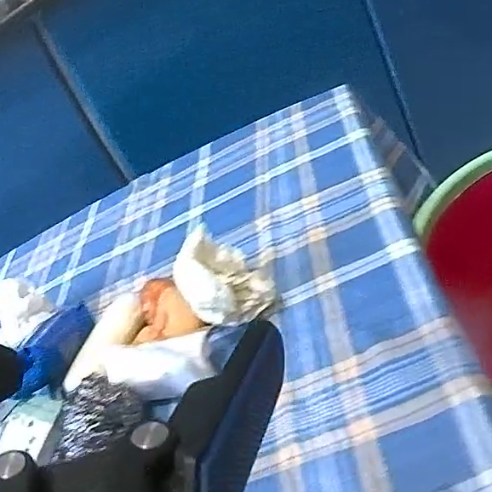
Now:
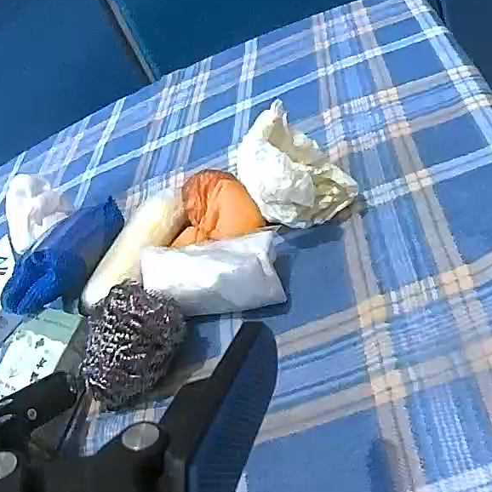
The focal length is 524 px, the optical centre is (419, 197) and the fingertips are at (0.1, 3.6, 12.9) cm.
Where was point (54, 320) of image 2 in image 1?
[42, 405]
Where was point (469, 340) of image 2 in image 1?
[352, 419]
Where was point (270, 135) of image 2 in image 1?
[197, 253]
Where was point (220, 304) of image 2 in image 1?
[168, 391]
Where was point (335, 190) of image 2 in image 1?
[255, 295]
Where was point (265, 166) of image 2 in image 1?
[194, 279]
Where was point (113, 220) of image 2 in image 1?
[85, 321]
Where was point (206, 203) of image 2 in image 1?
[157, 307]
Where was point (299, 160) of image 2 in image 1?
[222, 272]
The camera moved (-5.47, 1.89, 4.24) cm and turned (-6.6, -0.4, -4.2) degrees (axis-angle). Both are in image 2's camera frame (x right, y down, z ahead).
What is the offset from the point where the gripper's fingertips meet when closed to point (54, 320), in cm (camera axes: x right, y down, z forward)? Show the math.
Same point in image 1: (42, 405)
Lens distortion: too large to triangulate
Depth ≈ 22.3 cm
Right of the camera ≈ -19.4 cm
Down from the camera ≈ 6.6 cm
Offset = (right, down, depth) - fingertips = (-19.4, 6.6, 22.3) - (0.1, 3.6, 12.9) = (-19.5, 3.0, 9.4) cm
If I closed now, would that point be between the fingertips? no
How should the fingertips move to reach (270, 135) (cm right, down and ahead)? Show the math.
Same point in image 1: (197, 253)
Lens distortion: too large to triangulate
Depth ≈ 23.0 cm
Right of the camera ≈ -6.8 cm
Down from the camera ≈ -2.8 cm
Offset = (right, down, depth) - fingertips = (-6.8, -2.8, 23.0) - (0.1, 3.6, 12.9) = (-6.9, -6.4, 10.1) cm
If I closed now, would that point be between the fingertips? no
